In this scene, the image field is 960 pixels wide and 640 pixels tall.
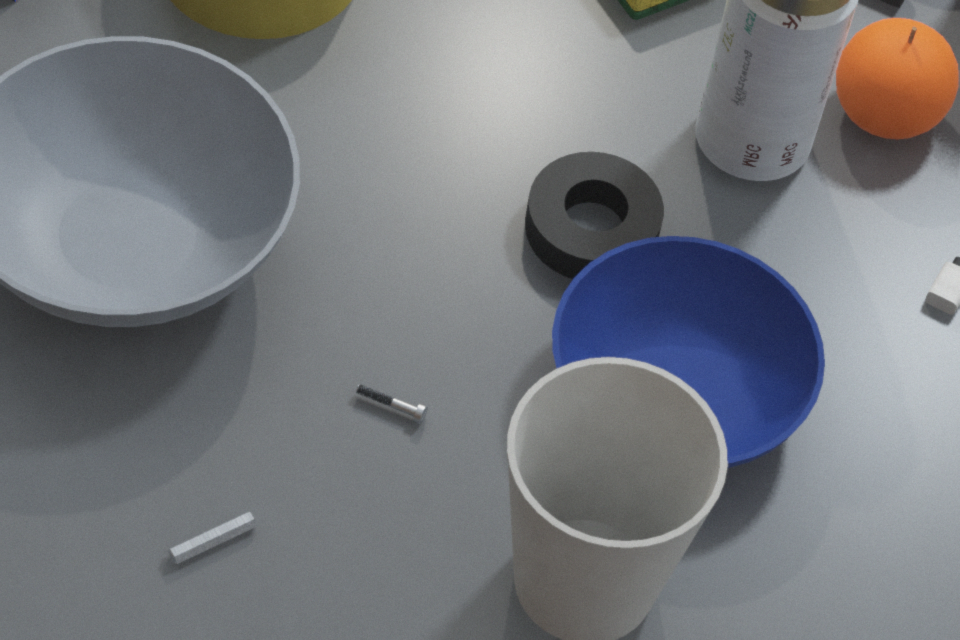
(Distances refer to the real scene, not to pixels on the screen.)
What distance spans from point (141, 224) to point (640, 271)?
24.5 cm

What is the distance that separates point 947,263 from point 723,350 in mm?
127

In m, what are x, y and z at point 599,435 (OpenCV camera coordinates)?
(0.052, 0.051, 1.046)

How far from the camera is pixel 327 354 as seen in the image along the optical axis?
113.7cm

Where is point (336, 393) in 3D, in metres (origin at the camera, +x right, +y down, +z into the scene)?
(-0.068, 0.035, 1.125)

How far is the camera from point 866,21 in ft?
4.221

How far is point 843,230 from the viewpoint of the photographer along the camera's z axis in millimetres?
1205

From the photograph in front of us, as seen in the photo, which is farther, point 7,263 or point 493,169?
point 493,169

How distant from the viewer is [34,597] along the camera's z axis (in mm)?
1052

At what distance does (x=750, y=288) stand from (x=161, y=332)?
0.931 feet

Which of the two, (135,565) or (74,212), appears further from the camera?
(74,212)

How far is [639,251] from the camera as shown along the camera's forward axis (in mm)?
1146

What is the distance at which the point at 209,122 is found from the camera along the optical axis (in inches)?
46.44

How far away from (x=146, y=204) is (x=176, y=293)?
0.186 ft

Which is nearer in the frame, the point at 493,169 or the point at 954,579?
the point at 954,579

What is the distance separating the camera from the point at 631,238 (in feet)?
3.828

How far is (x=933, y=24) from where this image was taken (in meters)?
1.289

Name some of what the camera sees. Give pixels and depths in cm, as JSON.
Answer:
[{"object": "bolt", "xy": [395, 403], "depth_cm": 111.6}]
